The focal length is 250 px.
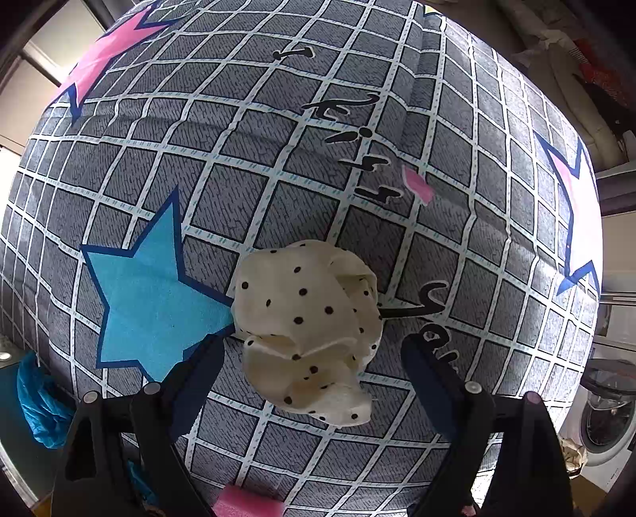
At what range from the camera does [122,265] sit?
11.7 centimetres

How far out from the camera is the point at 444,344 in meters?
0.125

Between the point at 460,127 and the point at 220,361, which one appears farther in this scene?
the point at 460,127

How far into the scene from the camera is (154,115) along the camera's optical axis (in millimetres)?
119

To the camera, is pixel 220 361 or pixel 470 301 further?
pixel 470 301

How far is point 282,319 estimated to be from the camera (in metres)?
0.079

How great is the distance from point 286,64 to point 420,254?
0.505 feet

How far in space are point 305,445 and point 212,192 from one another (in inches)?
6.15

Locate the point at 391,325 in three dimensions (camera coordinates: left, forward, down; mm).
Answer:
(-42, 123, 28)

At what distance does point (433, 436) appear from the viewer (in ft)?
0.409

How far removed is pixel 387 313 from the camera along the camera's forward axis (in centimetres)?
12.3

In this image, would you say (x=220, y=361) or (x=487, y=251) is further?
(x=487, y=251)

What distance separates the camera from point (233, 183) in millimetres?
120

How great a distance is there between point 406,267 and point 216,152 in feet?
0.405

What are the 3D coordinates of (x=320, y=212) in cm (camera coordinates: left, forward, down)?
(-0.5, 12.2, -3.0)

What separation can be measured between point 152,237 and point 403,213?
0.142 m

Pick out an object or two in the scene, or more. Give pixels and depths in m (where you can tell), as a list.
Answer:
- small pink scrap [417,185]: 0.124 m
- grey checked bedcover [247,167]: 0.120 m
- washing machine [604,418]

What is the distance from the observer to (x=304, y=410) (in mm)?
82
